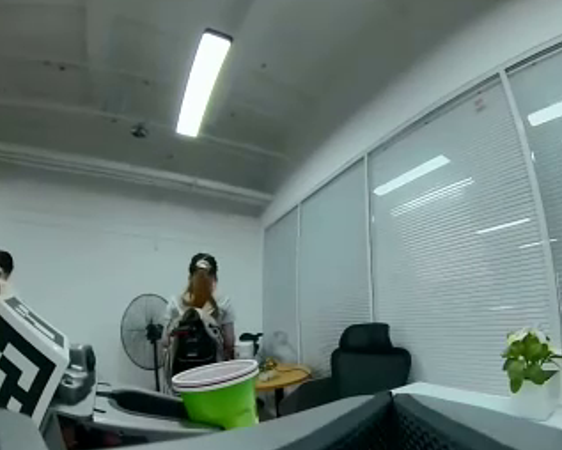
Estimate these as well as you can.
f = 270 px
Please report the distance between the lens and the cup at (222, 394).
194 millimetres.
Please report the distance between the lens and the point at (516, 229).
840 millimetres.
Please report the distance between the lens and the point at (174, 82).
3259 millimetres.
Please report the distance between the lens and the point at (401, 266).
1466 millimetres.
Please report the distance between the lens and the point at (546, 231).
703 millimetres.
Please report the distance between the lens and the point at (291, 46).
2680 millimetres.
